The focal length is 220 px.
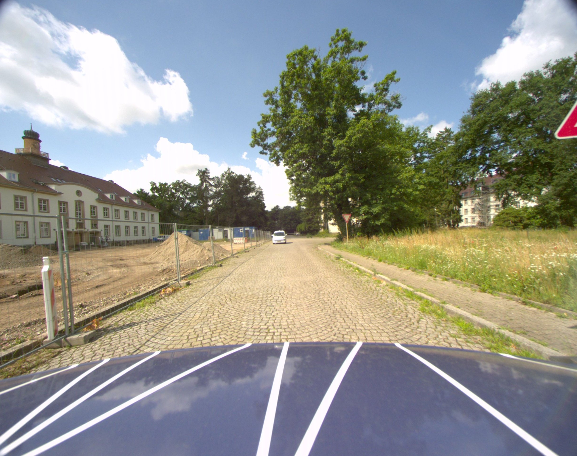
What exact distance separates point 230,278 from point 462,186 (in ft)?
170

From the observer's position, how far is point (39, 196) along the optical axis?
33543 mm

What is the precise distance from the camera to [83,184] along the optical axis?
41.1m

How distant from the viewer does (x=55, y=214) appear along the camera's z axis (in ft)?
117

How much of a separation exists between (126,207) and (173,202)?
25821 millimetres

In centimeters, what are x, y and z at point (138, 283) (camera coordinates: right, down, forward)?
(-614, 227, 870)

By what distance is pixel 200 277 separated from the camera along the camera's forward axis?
332 inches

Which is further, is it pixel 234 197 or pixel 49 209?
pixel 234 197

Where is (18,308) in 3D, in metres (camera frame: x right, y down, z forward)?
(-7.73, 2.30, 6.03)

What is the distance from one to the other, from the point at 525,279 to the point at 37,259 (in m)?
29.1

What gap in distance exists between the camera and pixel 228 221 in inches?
2702

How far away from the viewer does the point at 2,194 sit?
95.4 ft

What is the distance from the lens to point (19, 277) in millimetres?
13019

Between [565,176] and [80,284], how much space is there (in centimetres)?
4076

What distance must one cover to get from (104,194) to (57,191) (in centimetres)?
1222

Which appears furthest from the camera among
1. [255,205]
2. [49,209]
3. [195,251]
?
[255,205]

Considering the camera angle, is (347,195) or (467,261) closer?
(467,261)

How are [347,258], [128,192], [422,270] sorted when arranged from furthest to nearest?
[128,192], [347,258], [422,270]

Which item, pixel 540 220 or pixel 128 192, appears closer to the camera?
pixel 540 220

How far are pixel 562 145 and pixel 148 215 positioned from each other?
71369mm

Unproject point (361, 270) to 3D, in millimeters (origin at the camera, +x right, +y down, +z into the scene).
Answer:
(2813, 1647, 8246)

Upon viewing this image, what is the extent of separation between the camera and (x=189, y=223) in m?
78.2

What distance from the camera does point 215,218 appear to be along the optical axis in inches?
2971
